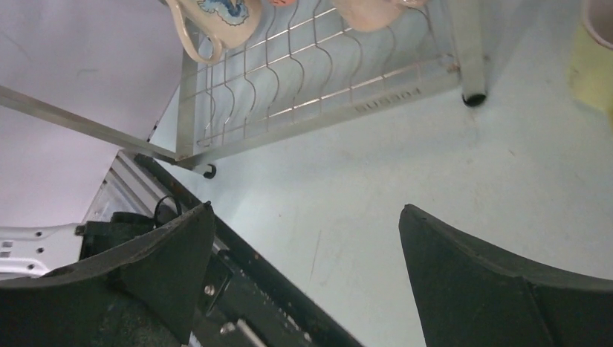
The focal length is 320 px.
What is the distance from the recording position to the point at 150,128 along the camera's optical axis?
691mm

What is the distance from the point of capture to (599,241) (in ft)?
0.843

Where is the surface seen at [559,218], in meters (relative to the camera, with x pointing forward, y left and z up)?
(0.273, -0.220, -0.039)

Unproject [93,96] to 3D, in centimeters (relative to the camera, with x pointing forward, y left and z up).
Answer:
(58.6, 39.1, 14.0)

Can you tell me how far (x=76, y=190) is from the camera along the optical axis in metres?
0.639

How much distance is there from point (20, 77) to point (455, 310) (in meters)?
0.666

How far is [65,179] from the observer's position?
61.4 centimetres

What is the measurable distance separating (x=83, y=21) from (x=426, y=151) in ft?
1.893

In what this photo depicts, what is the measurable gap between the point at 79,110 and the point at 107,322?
25.39 inches

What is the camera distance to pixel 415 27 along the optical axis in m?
0.341

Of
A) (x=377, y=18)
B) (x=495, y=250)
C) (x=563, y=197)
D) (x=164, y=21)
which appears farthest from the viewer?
(x=164, y=21)

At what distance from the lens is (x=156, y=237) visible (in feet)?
0.337

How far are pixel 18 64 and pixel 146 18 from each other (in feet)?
0.698

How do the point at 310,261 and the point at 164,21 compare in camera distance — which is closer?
the point at 310,261

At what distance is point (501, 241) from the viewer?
11.48 inches

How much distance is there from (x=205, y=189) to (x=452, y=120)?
369mm

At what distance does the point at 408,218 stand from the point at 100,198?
0.701m

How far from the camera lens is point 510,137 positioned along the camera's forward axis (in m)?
0.308

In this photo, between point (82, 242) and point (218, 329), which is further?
point (218, 329)

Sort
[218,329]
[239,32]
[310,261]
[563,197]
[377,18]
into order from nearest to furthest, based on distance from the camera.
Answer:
[563,197] → [377,18] → [310,261] → [218,329] → [239,32]

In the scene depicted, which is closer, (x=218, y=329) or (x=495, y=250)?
(x=495, y=250)

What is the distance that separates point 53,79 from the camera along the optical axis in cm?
53.3

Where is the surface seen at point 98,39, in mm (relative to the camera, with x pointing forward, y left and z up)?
(553, 360, 233)
